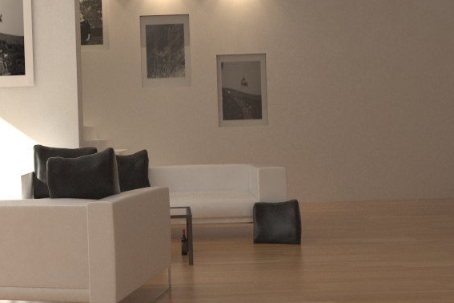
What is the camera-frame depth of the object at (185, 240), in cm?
655.3
